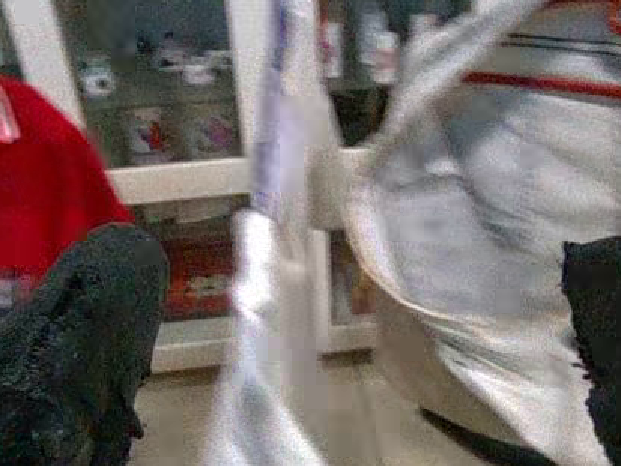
What's the z-distance of point (20,263) from the camera? Answer in cm. No need to be exact. Answer in JSON. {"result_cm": 46}
what is distance of point (38,199) to the camera
Answer in cm. No need to be exact. Answer in JSON. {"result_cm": 45}
i need the depth for point (53,346)
Answer in cm. No need to be exact. Answer in JSON. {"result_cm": 7}
